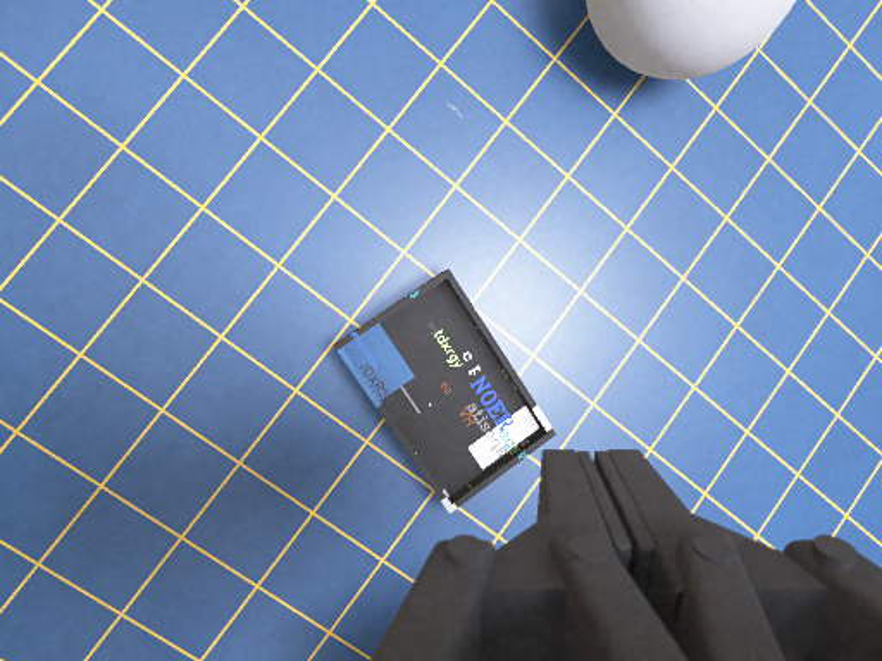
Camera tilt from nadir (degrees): 11
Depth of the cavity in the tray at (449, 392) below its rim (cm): 0.8
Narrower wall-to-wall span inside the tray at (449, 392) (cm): 4.6
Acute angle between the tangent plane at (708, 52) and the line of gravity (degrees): 15
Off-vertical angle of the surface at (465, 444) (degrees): 90
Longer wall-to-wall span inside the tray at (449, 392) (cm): 7.2
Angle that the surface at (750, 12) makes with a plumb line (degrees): 40
